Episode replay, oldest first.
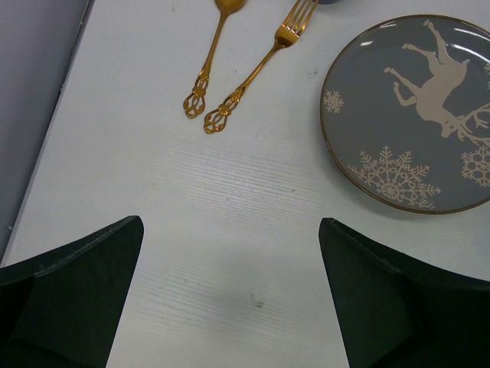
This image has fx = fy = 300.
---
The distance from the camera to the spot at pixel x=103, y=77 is 35.5 centimeters.
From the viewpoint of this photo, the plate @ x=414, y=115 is 34.0 centimeters away.
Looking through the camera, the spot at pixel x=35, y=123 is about 35.4 centimeters away.
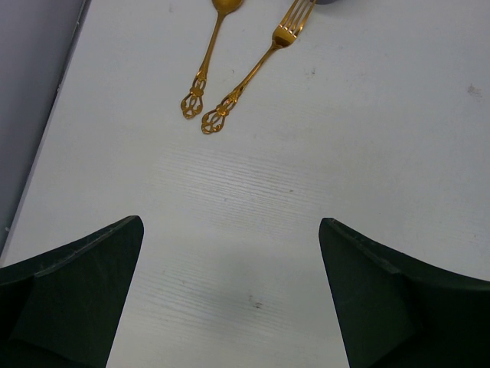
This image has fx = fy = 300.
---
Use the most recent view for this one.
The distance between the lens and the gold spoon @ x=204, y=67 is 35.3 centimeters.
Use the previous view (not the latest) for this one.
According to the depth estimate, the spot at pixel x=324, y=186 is 33.6 centimeters from the camera.
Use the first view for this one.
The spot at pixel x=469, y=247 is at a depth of 32.6 centimeters.
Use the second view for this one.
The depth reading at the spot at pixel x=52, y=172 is 33.9 centimeters.
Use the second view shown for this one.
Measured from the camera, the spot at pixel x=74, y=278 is 9.0 centimeters away.
